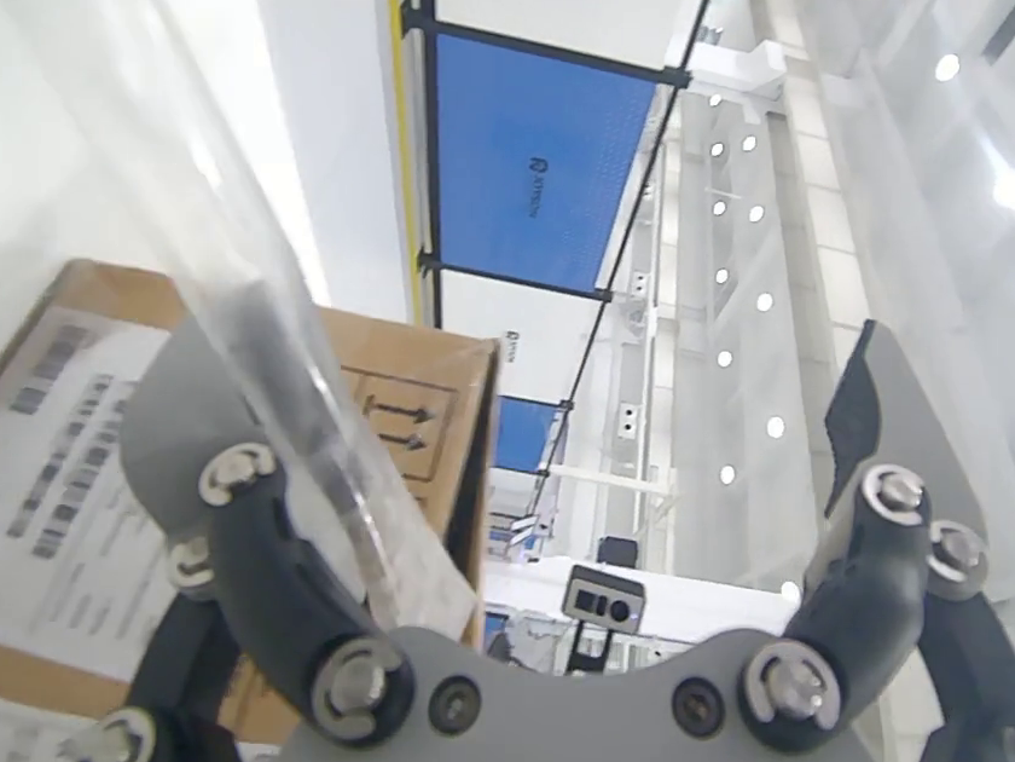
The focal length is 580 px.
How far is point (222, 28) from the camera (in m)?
0.26
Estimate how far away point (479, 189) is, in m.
2.99
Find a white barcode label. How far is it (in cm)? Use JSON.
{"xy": [71, 336], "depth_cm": 19.4}
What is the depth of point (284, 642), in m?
0.07
